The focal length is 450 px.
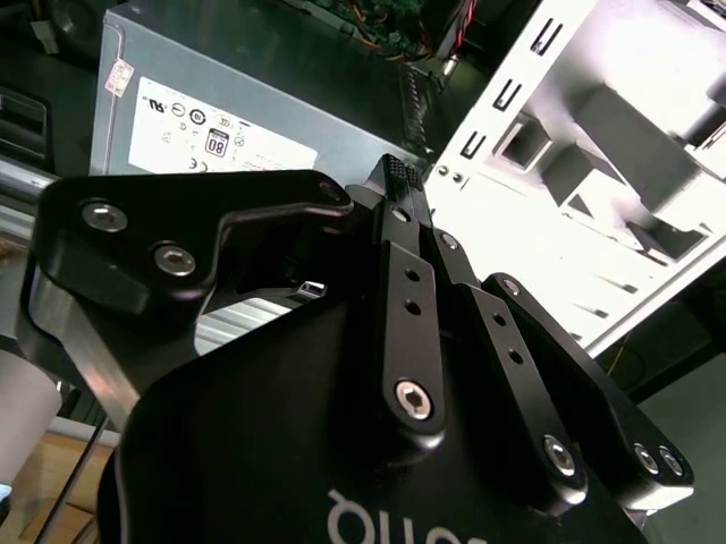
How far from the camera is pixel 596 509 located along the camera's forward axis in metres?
0.079

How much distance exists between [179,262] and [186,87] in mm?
137

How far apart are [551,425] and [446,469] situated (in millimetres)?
22

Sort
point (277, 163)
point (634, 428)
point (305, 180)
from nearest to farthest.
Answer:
point (634, 428) < point (305, 180) < point (277, 163)

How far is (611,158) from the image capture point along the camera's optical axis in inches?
11.08

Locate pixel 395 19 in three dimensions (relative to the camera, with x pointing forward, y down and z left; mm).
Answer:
(288, -162, -22)

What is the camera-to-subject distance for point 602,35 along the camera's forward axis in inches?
11.85

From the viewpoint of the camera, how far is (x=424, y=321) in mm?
88

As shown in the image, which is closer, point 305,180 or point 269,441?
point 269,441

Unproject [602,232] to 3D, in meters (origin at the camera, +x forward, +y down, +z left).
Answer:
(0.413, -0.035, -0.224)

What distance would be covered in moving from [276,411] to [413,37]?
0.652 ft

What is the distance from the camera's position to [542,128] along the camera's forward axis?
1.056 ft

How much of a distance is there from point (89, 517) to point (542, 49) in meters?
1.442

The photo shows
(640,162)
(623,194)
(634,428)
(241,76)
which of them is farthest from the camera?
(623,194)

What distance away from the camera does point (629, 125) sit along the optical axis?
28.0cm

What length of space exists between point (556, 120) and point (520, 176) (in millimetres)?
52

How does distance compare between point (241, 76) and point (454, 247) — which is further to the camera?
point (241, 76)

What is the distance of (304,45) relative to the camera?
243 millimetres

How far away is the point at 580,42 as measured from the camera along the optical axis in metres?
0.305

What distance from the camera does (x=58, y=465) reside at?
1.071 metres

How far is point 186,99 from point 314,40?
4.17 inches

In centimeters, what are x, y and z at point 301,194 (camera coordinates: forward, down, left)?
(11.1, -1.9, 1.5)

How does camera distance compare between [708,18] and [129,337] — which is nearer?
[129,337]
